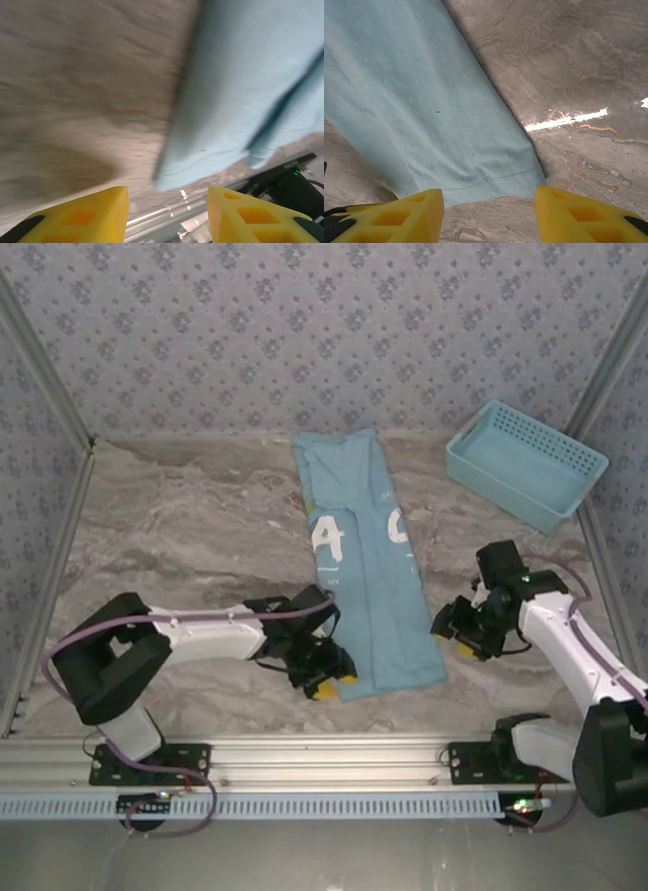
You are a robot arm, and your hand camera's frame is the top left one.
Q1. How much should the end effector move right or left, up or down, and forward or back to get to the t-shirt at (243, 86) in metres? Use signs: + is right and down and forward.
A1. [+0.032, -0.049, +0.014]

